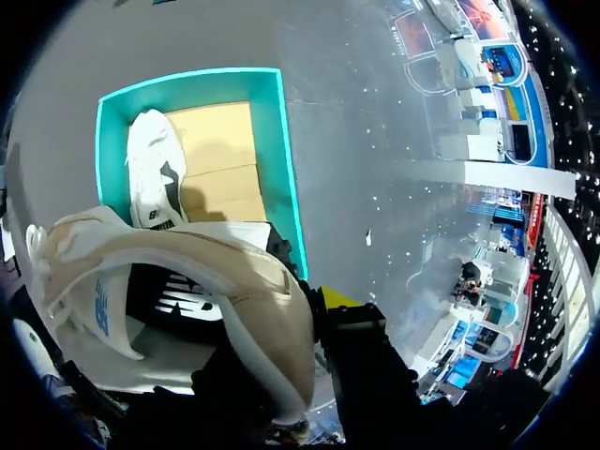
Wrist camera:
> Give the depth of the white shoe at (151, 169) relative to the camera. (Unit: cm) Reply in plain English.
Looking through the camera, the white shoe at (151, 169) is about 23.3 centimeters away.
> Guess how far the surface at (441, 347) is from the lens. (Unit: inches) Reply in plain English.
Looking through the camera, the surface at (441, 347) is about 123.6 inches away.
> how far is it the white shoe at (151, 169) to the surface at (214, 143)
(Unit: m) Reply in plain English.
The distance from the white shoe at (151, 169) to the surface at (214, 143) is 0.150 meters.
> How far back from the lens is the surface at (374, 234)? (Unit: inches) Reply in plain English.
Looking through the camera, the surface at (374, 234) is about 26.3 inches away.
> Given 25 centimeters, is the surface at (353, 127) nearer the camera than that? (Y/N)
N
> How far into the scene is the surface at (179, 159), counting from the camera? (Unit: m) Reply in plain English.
Relative to the camera, the surface at (179, 159) sits at a depth of 0.297 meters.
